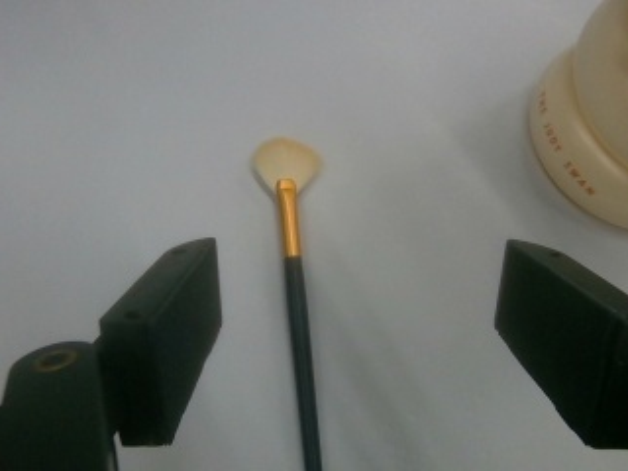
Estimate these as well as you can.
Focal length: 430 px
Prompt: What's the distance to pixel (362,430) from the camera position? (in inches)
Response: 6.3

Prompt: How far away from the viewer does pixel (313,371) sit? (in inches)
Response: 6.4

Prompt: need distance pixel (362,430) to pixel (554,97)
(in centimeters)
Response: 16.4

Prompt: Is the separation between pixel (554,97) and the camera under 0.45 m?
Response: Yes.

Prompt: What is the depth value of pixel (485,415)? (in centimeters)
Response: 16.7

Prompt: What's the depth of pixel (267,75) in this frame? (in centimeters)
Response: 21.0

